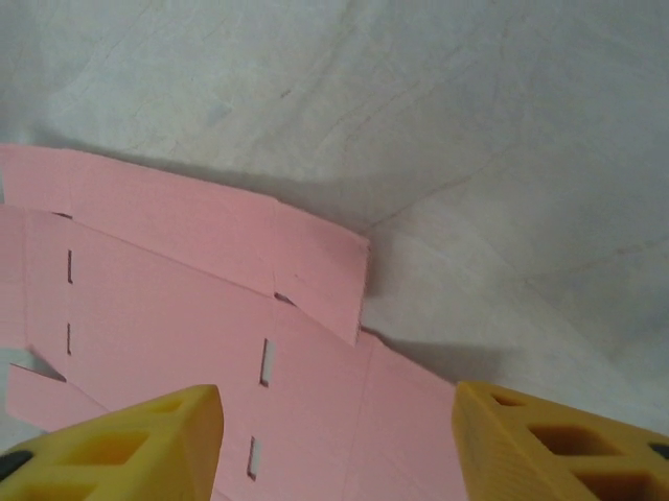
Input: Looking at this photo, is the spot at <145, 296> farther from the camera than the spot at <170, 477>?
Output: Yes.
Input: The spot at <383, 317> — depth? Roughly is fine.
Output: About 14cm from the camera.
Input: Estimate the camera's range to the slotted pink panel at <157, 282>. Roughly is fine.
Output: The slotted pink panel at <157, 282> sits about 19cm away.
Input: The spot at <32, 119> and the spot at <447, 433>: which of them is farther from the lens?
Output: The spot at <32, 119> is the more distant one.
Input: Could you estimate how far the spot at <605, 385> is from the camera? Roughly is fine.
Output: 10cm from the camera.
